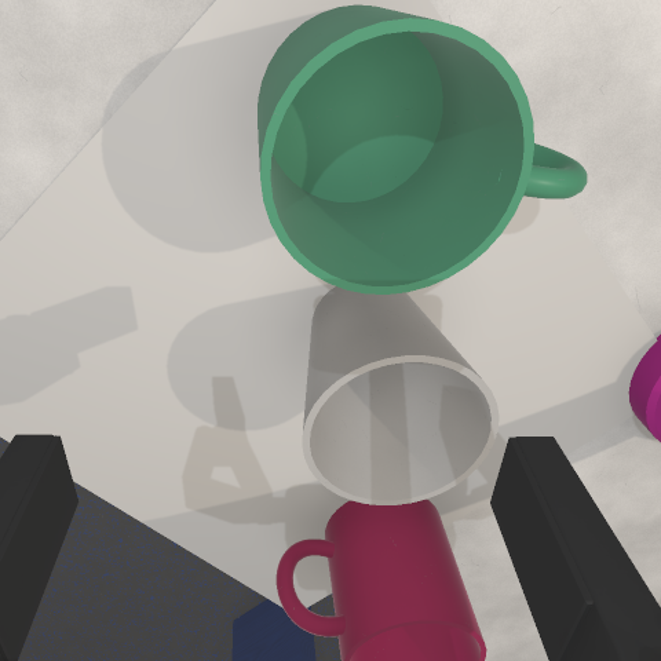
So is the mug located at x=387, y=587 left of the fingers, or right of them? Right.
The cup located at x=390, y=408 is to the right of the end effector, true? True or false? True.
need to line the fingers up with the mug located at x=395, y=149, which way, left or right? Right.
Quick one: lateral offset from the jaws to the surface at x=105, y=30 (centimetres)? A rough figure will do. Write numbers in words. Seven centimetres to the left.
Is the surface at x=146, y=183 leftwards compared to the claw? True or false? True.
